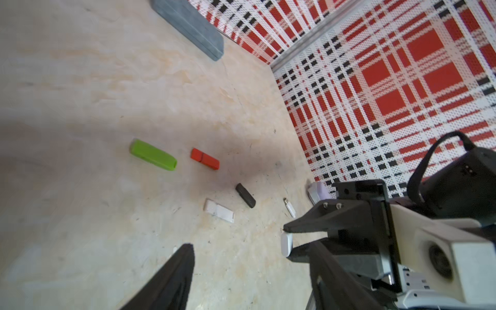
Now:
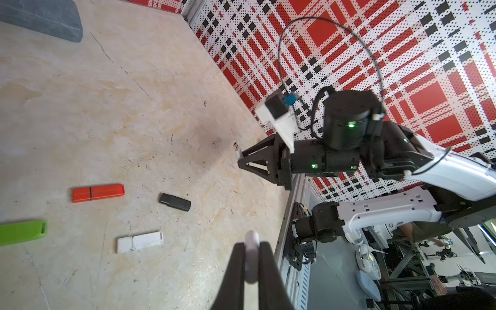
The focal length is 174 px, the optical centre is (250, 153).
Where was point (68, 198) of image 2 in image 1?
[189, 153]
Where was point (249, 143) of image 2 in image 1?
[301, 178]
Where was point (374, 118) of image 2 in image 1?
moved
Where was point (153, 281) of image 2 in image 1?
[220, 252]
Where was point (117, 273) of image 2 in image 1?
[201, 227]
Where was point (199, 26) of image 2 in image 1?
[278, 77]
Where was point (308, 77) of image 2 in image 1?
[367, 139]
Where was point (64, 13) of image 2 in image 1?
[218, 42]
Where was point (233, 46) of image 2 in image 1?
[303, 98]
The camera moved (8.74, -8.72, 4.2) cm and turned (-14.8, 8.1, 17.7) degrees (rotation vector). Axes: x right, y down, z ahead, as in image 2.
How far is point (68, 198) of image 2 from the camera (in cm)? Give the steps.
Same point in image 1: (189, 153)
Lens distortion: small
With the camera's turn undone = (189, 153) rotated by (14.8, -8.1, -17.7) degrees = (154, 131)
Disparity in x = 154 - 68 = 86 px
Pixels from centre = 154 - 250 = -96 px
Depth = (focal length * move right - pixels from centre * move ahead) / disparity = (174 * 8.74 - (-96) * 4.2) / 86 = (1520.76 - (-403.2)) / 86 = 1923.96 / 86 = 22.4 cm
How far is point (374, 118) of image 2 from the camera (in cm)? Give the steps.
Same point in image 1: it moved, so can't triangulate
Depth by eye ≈ 22.8 cm
